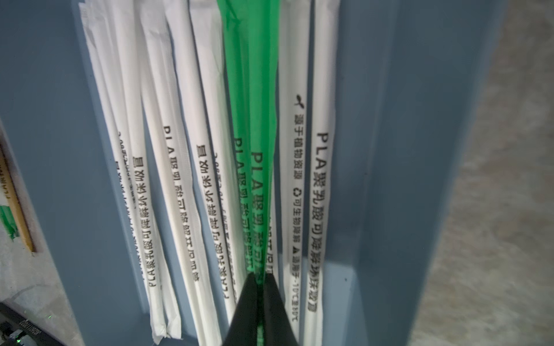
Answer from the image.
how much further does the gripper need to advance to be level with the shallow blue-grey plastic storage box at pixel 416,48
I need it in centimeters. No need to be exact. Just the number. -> 2
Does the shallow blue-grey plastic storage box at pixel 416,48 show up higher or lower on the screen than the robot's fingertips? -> higher
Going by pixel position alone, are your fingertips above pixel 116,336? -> yes
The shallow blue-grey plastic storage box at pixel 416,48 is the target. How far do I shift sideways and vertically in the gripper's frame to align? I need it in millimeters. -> right: 52; up: 94
